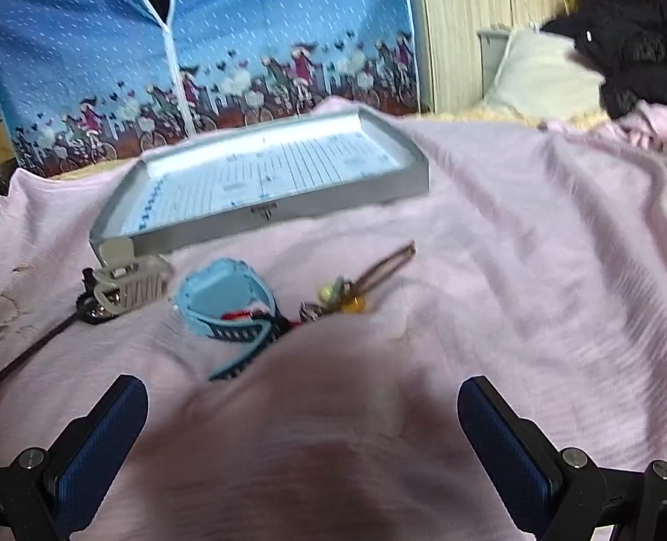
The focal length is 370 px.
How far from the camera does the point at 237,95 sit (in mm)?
1030

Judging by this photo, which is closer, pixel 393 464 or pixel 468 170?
pixel 393 464

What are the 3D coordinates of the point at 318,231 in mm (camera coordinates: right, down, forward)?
(-13, -34, 323)

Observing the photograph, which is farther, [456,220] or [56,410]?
[456,220]

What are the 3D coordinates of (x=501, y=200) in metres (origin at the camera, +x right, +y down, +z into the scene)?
(0.143, -0.059, 0.289)

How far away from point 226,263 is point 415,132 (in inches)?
11.84

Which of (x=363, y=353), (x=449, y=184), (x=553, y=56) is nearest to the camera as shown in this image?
(x=363, y=353)

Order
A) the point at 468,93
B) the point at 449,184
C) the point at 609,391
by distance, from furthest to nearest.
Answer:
the point at 468,93 → the point at 449,184 → the point at 609,391

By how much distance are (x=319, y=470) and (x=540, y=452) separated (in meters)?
0.095

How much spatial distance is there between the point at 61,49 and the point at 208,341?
1273mm

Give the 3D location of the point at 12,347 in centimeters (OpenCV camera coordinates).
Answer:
(-23.2, 5.7, 19.1)

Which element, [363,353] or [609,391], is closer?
[609,391]

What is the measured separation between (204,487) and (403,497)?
0.083m

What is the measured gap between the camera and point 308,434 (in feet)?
0.503

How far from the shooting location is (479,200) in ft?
1.022

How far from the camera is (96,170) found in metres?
0.595

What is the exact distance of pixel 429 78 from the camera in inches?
45.50

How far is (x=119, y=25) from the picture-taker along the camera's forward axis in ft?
2.708

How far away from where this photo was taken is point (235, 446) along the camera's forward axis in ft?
0.498

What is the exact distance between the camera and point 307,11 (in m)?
0.910

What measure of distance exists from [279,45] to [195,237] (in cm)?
90.5

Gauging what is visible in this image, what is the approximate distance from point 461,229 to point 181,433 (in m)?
0.254

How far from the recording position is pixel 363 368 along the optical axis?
190 millimetres
